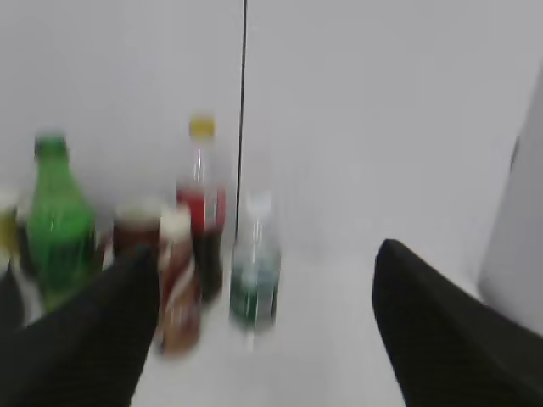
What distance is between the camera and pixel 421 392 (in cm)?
9.1

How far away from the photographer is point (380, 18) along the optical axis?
0.56m

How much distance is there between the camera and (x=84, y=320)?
0.264 feet

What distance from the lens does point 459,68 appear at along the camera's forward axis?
578 mm

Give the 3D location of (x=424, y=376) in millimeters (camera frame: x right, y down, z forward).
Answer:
(32, 40, 89)

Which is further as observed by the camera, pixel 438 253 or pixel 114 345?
pixel 438 253

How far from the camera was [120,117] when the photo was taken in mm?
620

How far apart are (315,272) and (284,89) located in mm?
269

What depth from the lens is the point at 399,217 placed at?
0.67m

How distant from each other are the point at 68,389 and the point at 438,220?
2.204ft

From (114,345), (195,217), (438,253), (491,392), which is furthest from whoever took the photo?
(438,253)

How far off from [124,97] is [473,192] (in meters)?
0.55

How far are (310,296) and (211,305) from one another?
133mm

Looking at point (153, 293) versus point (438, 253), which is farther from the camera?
point (438, 253)

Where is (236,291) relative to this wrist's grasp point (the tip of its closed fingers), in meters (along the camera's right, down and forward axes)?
(-0.043, 0.097, 0.372)

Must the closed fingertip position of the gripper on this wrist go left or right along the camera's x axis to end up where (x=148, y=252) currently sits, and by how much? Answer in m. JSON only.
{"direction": "left", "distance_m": 0.032}

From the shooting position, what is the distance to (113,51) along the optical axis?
0.58 metres

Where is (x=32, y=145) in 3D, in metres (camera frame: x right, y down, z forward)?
(-0.368, -0.065, 0.642)

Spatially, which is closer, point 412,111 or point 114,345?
point 114,345

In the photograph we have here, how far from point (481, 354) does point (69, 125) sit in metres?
0.67

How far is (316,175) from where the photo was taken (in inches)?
25.49

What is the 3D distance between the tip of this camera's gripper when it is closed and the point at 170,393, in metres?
0.36

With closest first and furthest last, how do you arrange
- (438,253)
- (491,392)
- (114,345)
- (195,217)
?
(491,392) → (114,345) → (195,217) → (438,253)

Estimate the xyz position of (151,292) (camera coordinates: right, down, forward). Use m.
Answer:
(-0.033, 0.028, 0.113)

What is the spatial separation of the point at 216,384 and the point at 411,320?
1.272ft

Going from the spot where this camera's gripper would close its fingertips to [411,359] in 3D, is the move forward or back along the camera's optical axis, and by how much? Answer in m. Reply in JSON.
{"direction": "back", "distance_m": 0.025}

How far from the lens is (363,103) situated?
0.60 meters
